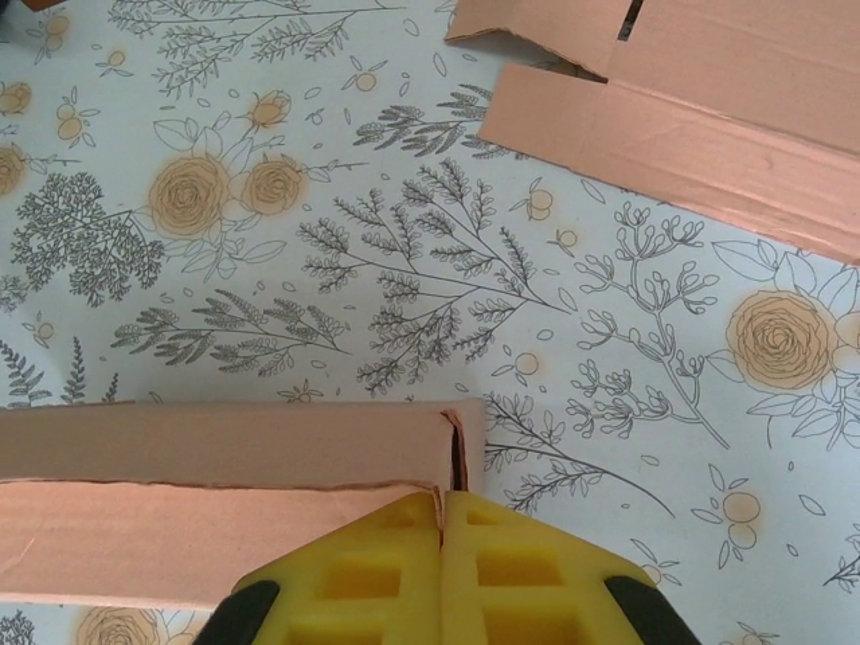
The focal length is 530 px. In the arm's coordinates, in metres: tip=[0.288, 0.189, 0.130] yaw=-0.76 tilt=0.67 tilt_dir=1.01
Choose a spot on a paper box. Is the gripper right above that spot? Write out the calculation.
Paper box: pixel (136, 504)
Spot straight below the gripper: (480, 476)
Gap right in the image ≈ -0.061 m
Gap up in the image ≈ 0.002 m
Image right, in the arm's axes = (cos(yaw), sin(yaw)) = (cos(-0.76), sin(-0.76)) = (0.725, -0.689)
Image up, in the arm's axes = (-sin(yaw), cos(yaw)) = (0.689, 0.725)
Move = gap right × image right + gap up × image up = -0.061 × (0.725, -0.689) + 0.002 × (0.689, 0.725) = (-0.043, 0.043) m
Goal = tip + move = (0.288, 0.189) + (-0.043, 0.043) = (0.245, 0.232) m
Distance to move = √((-0.043)² + 0.043²) = 0.061 m
Lined up (within 0.02 m)? 0.061 ≥ 0.02, so no
